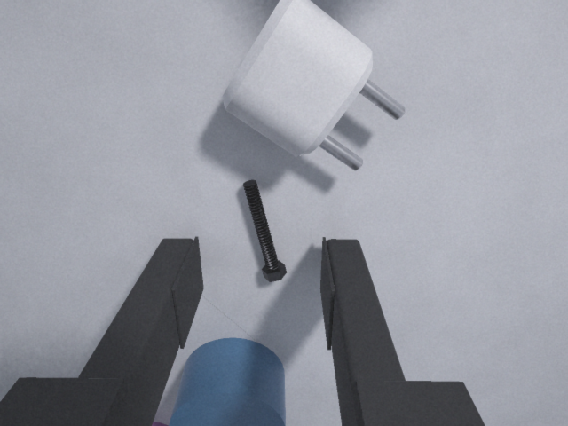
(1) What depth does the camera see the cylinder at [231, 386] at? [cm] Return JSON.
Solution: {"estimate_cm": 14.4}
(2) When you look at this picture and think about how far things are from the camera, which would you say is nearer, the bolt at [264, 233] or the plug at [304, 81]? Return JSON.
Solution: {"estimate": "plug"}
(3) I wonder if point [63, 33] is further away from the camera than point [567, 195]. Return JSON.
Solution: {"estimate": false}
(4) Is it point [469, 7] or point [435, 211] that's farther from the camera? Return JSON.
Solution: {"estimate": "point [435, 211]"}
